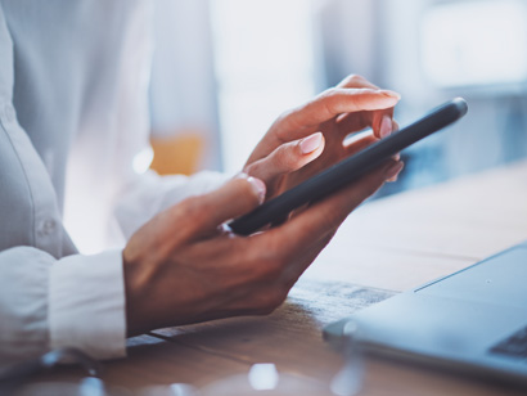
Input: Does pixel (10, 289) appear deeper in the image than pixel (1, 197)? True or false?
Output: false
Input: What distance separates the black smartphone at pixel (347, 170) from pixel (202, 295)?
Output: 10.1 cm
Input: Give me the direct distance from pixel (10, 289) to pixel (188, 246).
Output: 9.5 cm
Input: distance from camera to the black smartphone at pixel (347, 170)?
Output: 53.0 cm
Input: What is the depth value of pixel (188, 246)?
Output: 50.6 cm
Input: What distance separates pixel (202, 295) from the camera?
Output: 52.3 cm
